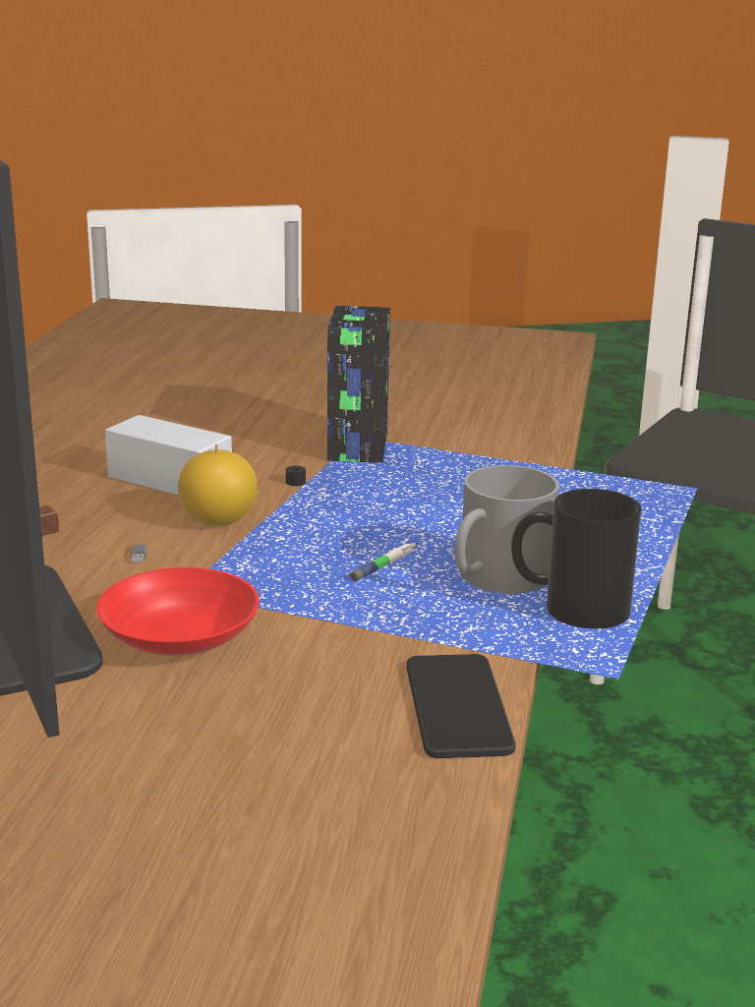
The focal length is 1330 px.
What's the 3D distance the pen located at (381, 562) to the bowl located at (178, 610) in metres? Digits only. 0.21
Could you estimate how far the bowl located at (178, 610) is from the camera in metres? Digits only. 1.22
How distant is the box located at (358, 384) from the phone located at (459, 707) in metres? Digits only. 0.57
